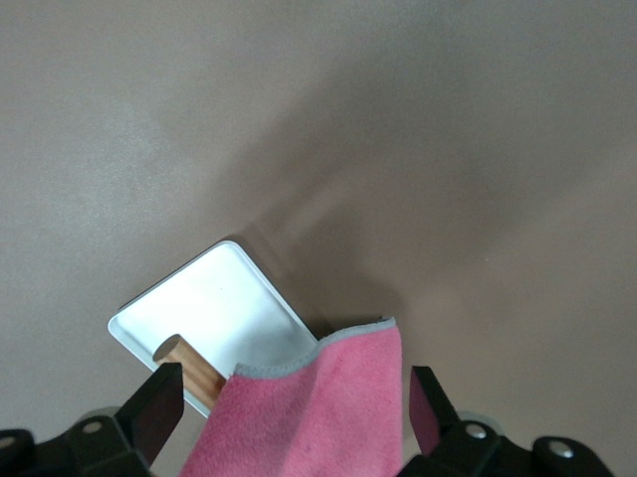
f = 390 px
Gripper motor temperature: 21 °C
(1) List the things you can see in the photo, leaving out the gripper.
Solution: There is a pink cloth with a grey edge, a white tray and a brown wooden cylinder on a plain surface.
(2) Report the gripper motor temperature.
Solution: The gripper motor temperature is 21 °C.
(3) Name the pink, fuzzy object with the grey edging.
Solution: It is a cloth.
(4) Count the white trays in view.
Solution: One white tray.
(5) in the picture how much farther away the cloth at [318, 407] is than the spot at pixel [213, 401]
Use cm. Tell me briefly.
Solution: 3.9cm, approximately.
(6) Find the real distance, not the image one, between the white tray at [214, 309] and the cloth at [318, 407]. Use cm. Tell me briefly.
Solution: Somewhere around 10.4cm.
